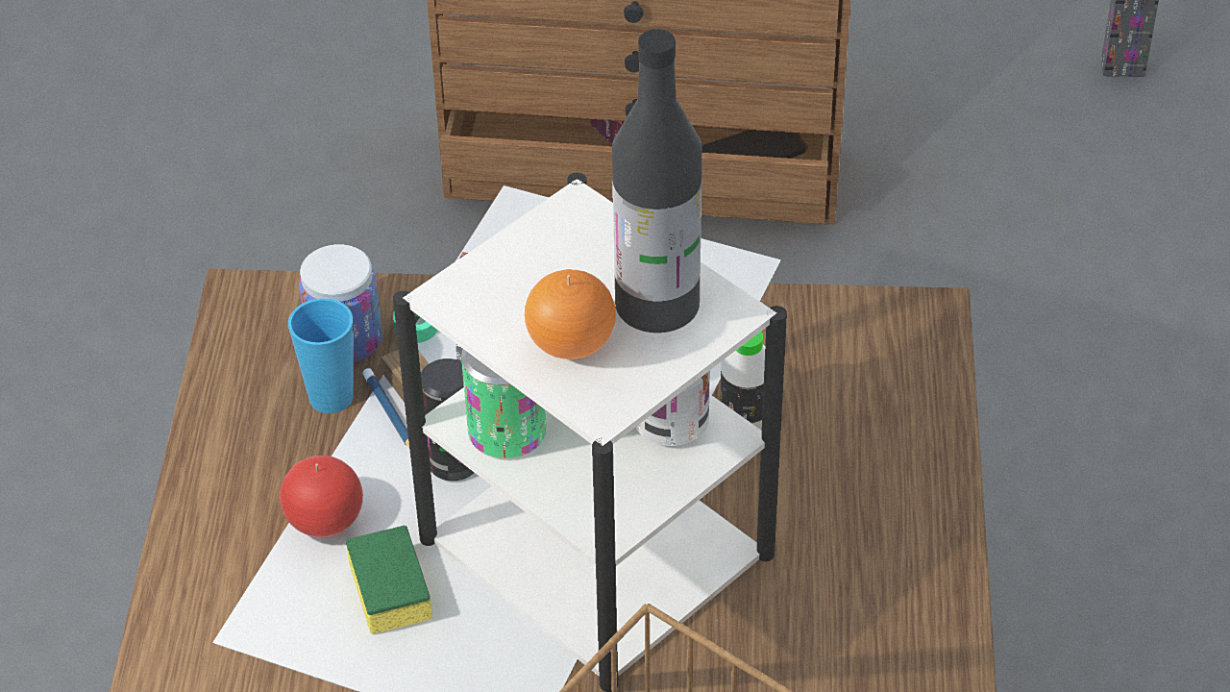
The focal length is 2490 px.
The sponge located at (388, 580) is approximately 0.06 m in width.
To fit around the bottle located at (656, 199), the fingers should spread 0.07 m.
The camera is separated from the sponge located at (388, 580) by 2.41 m.
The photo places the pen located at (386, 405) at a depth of 2.60 m.
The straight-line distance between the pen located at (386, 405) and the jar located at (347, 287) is 0.13 m.
